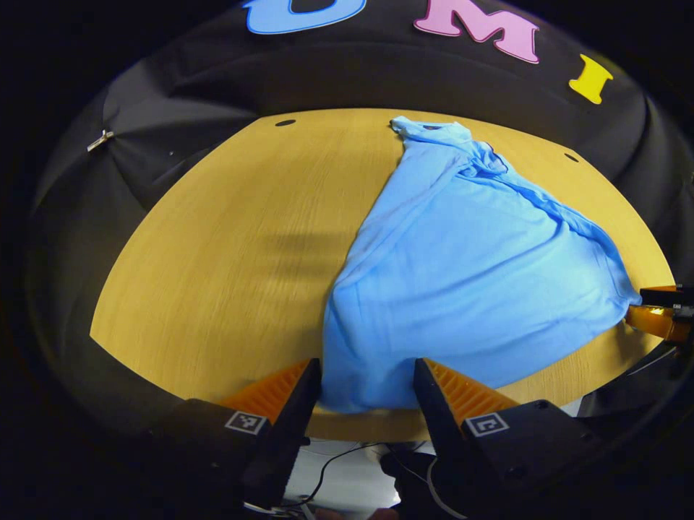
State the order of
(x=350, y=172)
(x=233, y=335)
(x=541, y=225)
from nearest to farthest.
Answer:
(x=233, y=335), (x=541, y=225), (x=350, y=172)

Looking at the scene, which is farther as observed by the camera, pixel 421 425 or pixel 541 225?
pixel 541 225

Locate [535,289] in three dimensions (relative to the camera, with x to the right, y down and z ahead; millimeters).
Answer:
(163, 29, 151)

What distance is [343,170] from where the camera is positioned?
291mm

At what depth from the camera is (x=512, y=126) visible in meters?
0.455

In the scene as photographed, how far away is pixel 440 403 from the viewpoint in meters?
0.083

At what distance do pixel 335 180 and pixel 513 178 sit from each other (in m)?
0.240

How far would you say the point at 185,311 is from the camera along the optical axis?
0.168m

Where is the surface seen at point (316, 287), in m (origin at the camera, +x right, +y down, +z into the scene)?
(-0.024, 0.024, 0.177)

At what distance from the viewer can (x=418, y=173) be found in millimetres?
252

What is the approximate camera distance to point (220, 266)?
0.198 metres

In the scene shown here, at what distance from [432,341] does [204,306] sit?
0.611 ft

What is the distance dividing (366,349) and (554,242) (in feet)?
0.763

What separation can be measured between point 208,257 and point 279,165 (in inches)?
7.98

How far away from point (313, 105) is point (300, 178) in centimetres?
43.6

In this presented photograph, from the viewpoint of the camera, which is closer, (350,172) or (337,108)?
(350,172)

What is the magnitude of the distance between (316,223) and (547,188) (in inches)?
15.12

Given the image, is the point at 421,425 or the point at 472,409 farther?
the point at 421,425

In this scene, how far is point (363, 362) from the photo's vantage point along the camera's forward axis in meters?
0.133

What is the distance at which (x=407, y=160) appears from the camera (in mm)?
271

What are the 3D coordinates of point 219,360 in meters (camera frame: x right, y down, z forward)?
(-0.098, 0.084, 0.140)

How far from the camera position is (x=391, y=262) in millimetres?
184

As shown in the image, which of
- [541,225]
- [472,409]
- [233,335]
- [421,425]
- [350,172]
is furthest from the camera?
[350,172]
